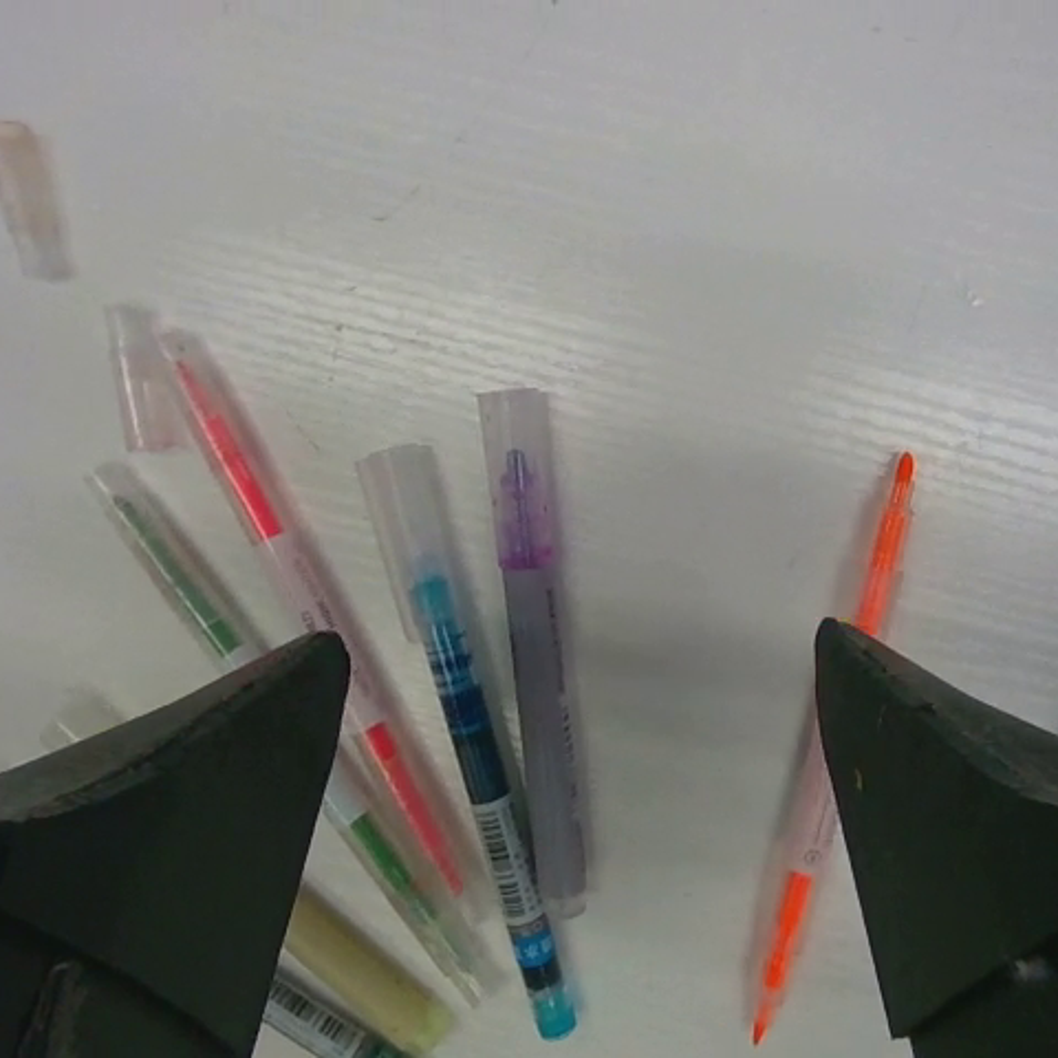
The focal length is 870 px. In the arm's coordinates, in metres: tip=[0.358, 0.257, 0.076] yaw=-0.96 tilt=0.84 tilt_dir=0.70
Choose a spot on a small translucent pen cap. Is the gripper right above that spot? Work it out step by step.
Small translucent pen cap: pixel (18, 166)
Where the gripper would land: (607, 613)
Offset right in the image ≈ -0.134 m
Offset up in the image ≈ 0.103 m
Image right, in the arm's axes = (cos(yaw), sin(yaw)) = (cos(-0.96), sin(-0.96)) = (0.574, -0.819)
Image up, in the arm's axes = (-sin(yaw), cos(yaw)) = (0.819, 0.574)
Move = offset right × image right + offset up × image up = -0.134 × (0.574, -0.819) + 0.103 × (0.819, 0.574) = (0.007, 0.169) m
New position = tip + move = (0.358, 0.257) + (0.007, 0.169) = (0.365, 0.426) m
Length of the move = √(0.007² + 0.169²) = 0.169 m
Lined up (within 0.02 m)? 0.169 ≥ 0.02, so no
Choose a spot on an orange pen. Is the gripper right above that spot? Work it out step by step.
Orange pen: pixel (812, 827)
Where the gripper would land: (607, 613)
Offset right in the image ≈ 0.045 m
Offset up in the image ≈ -0.050 m
Image right, in the arm's axes = (cos(yaw), sin(yaw)) = (cos(-0.96), sin(-0.96)) = (0.574, -0.819)
Image up, in the arm's axes = (-sin(yaw), cos(yaw)) = (0.819, 0.574)
Move = offset right × image right + offset up × image up = 0.045 × (0.574, -0.819) + (-0.050) × (0.819, 0.574) = (-0.015, -0.066) m
New position = tip + move = (0.358, 0.257) + (-0.015, -0.066) = (0.343, 0.191) m
Length of the move = √((-0.015)² + (-0.066)²) = 0.068 m
Lined up (within 0.02 m)? 0.068 ≥ 0.02, so no
